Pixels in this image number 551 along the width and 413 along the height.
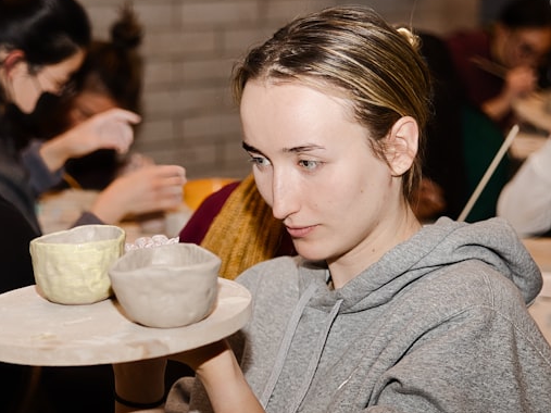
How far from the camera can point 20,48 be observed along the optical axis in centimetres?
274

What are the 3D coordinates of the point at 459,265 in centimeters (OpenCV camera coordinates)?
(21, 7, 126)

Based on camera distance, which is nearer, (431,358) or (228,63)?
(431,358)

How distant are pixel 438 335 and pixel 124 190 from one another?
118 centimetres

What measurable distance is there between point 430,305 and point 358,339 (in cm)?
13

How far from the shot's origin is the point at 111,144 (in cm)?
255

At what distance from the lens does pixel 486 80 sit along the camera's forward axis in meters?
4.89

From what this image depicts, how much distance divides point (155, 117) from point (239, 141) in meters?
0.44

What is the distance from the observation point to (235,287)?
42.8 inches

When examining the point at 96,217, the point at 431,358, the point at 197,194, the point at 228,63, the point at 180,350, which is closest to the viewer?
the point at 180,350

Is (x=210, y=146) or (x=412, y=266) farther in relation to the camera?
(x=210, y=146)

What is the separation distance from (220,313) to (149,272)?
0.32 ft

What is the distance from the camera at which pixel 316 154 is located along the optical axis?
1.21 metres

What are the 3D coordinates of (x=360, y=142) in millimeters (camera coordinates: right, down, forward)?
(97, -73, 1228)

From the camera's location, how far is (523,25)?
4879mm

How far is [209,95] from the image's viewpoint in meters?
4.47

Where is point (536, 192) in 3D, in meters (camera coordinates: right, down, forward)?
(0.67, -0.03, 2.79)

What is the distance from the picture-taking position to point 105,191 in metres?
2.31

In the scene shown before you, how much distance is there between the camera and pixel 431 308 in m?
1.20

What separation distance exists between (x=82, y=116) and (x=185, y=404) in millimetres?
1869

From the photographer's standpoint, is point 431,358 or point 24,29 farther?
point 24,29

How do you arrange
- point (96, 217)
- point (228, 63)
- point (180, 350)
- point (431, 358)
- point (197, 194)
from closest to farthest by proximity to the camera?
point (180, 350), point (431, 358), point (96, 217), point (197, 194), point (228, 63)

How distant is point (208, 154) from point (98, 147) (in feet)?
6.33
